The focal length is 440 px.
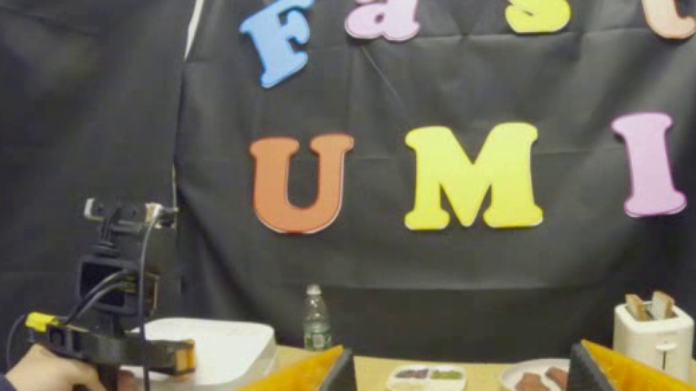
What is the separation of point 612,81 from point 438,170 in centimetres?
54.8

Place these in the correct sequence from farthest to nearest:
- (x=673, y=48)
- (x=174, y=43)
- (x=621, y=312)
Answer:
(x=174, y=43)
(x=673, y=48)
(x=621, y=312)

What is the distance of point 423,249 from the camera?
106.5 cm

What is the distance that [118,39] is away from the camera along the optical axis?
42.22 inches

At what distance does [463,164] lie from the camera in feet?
3.492

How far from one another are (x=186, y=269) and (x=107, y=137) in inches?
19.66

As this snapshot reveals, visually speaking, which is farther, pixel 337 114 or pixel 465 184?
pixel 337 114

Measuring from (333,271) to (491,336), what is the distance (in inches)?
17.79

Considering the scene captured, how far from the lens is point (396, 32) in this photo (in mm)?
1160

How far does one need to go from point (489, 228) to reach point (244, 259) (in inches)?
27.17

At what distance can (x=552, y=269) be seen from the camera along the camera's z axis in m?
0.941

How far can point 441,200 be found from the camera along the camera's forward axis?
107.2 cm

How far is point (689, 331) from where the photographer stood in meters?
0.515

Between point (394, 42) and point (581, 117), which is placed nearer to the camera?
point (581, 117)

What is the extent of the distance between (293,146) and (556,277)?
813 millimetres

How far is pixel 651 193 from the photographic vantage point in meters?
0.853

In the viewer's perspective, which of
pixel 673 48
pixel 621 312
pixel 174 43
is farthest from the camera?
pixel 174 43

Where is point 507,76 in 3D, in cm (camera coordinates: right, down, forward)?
(41.5, -36.2, 104.4)

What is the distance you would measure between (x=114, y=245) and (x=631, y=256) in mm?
1045

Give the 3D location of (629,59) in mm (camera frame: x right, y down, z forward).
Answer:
(736, -424, 914)

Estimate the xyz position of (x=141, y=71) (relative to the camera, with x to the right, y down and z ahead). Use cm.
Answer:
(-65.9, -40.8, 115.8)

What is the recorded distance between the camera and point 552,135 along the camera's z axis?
3.261 feet

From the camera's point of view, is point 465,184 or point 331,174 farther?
point 331,174
